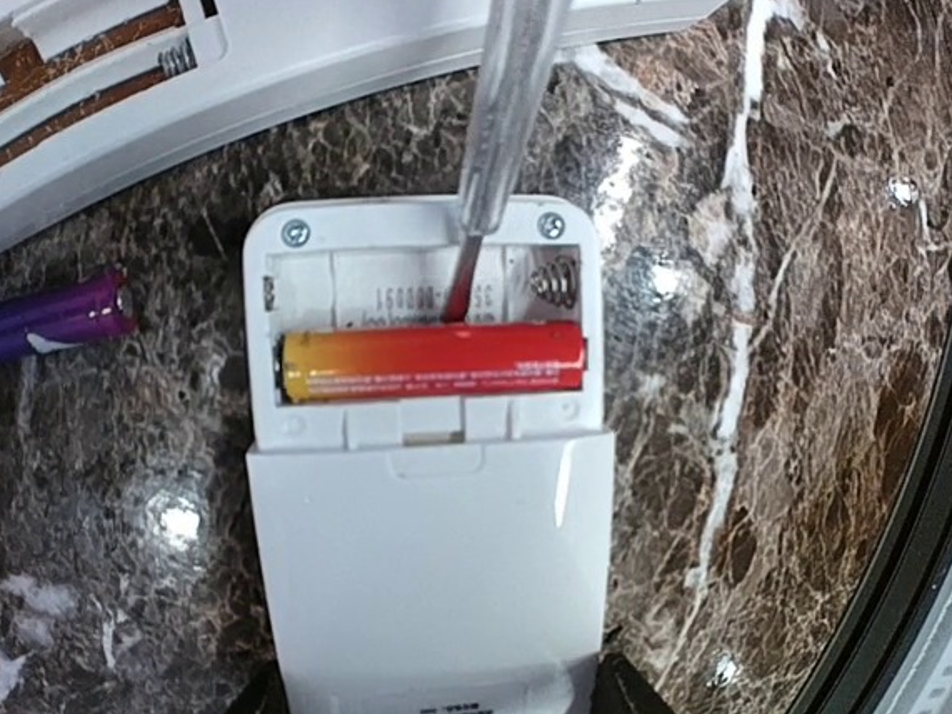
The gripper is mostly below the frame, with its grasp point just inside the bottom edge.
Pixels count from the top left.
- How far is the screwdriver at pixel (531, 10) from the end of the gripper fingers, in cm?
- 10.0 centimetres
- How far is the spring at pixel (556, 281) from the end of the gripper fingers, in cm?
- 7.2 centimetres
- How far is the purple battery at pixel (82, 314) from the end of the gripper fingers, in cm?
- 8.7 centimetres
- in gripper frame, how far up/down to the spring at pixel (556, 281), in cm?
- up: 6.7 centimetres
